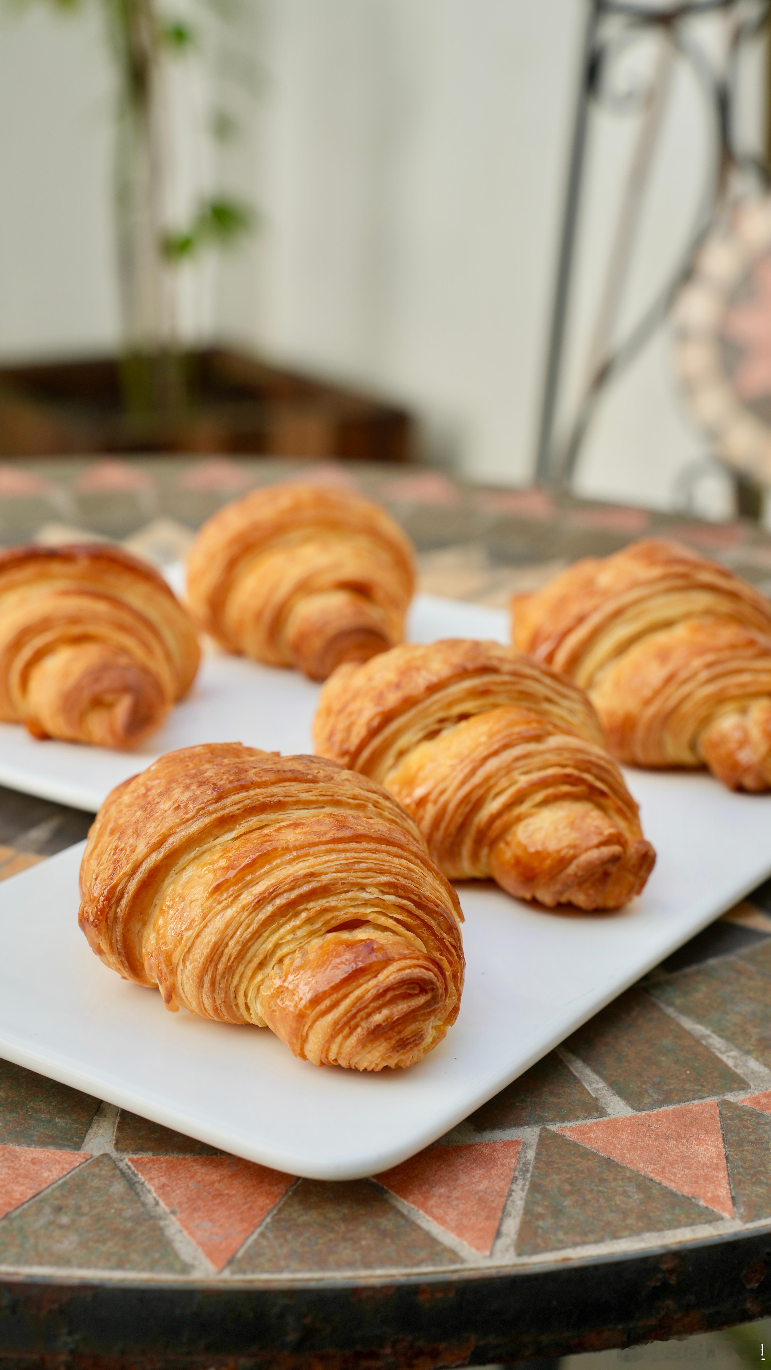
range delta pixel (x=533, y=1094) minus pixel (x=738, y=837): -14.3cm
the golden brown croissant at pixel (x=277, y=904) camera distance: 53.3cm
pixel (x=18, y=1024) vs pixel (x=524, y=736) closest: Pixel (x=18, y=1024)
